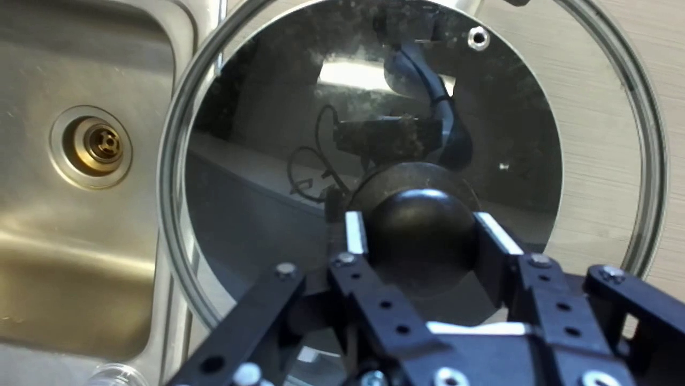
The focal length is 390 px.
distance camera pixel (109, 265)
around 22.7 inches

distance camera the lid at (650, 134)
around 7.4 inches

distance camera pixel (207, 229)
around 8.3 inches

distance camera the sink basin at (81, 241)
around 22.8 inches

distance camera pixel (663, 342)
around 4.0 inches

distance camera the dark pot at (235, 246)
around 8.3 inches

